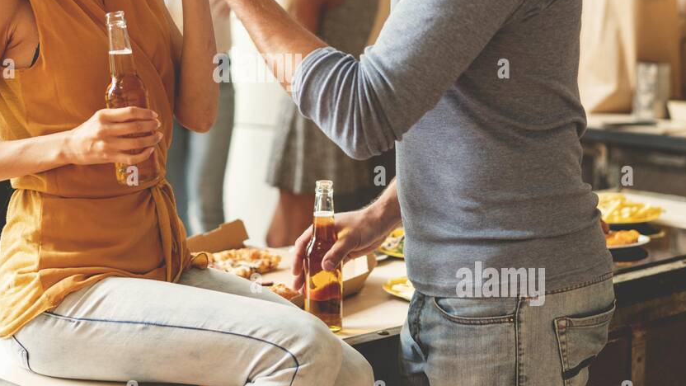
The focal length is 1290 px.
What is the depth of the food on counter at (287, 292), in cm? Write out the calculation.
Opposite edges: (272, 283), (299, 297)
Real span ≈ 5.4 cm
Span in the image = sqrt((299 - 272)^2 + (297 - 283)^2) = 30 px
Depth = focal length * real span / span in the image = 1290 * 5.4 / 30 = 232.2 cm
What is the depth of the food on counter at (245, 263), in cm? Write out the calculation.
Opposite edges: (208, 257), (279, 267)
Real span ≈ 14.7 cm
Span in the image = sqrt((279 - 208)^2 + (267 - 257)^2) = 72 px
Depth = focal length * real span / span in the image = 1290 * 14.7 / 72 = 263.4 cm
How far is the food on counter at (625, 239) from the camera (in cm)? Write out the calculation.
Opposite edges: (605, 239), (641, 235)
Real span ≈ 7.9 cm
Span in the image = sqrt((641 - 605)^2 + (239 - 235)^2) = 36 px
Depth = focal length * real span / span in the image = 1290 * 7.9 / 36 = 283.1 cm
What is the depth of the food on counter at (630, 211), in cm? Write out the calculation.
Opposite edges: (598, 209), (662, 209)
Real span ≈ 15.2 cm
Span in the image = 662 - 598 = 64 px
Depth = focal length * real span / span in the image = 1290 * 15.2 / 64 = 306.4 cm
